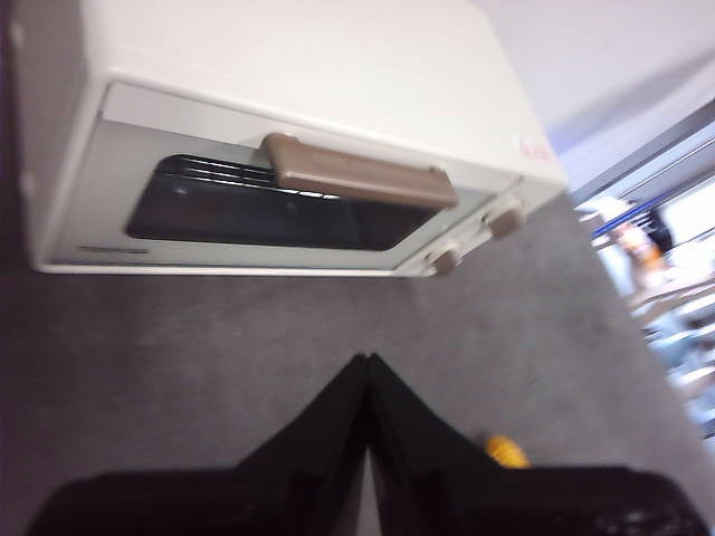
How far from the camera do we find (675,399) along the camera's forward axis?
2.632 ft

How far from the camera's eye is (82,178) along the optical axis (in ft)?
0.806

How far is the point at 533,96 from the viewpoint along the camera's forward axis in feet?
3.374

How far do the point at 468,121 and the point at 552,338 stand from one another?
416 mm

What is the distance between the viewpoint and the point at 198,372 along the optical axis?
1.222 ft

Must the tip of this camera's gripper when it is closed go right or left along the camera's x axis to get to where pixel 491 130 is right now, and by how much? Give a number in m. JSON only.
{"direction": "right", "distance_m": 0.090}

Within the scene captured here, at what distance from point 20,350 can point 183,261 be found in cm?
11.0

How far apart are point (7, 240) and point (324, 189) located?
0.752 ft

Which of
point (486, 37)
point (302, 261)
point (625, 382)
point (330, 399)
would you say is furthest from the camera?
point (625, 382)

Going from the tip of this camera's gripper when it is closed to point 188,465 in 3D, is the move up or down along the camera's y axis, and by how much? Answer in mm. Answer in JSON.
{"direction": "down", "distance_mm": 101}

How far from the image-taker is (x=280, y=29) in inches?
10.72

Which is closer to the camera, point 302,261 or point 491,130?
point 491,130

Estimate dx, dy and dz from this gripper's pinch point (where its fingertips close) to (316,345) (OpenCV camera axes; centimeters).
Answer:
(-4.4, 3.8, 32.2)

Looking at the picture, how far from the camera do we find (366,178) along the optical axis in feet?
0.929

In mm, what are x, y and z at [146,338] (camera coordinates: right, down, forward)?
(-156, 50, 362)

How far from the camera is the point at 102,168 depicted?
0.243 metres

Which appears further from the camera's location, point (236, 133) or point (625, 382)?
point (625, 382)

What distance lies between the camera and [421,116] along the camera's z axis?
1.055 ft

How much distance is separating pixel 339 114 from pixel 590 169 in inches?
55.65

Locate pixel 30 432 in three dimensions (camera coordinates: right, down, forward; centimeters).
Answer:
(-19.6, 9.6, 29.7)

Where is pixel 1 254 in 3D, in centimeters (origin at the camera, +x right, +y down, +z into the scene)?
(-23.8, -1.0, 33.2)

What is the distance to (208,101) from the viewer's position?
22.4 centimetres

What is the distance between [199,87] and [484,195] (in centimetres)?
23.9

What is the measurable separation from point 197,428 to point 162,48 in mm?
248

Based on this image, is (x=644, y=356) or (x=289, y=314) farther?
(x=644, y=356)

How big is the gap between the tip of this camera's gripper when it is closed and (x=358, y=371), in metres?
0.010

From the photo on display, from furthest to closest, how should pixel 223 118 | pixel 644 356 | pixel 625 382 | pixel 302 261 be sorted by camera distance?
1. pixel 644 356
2. pixel 625 382
3. pixel 302 261
4. pixel 223 118
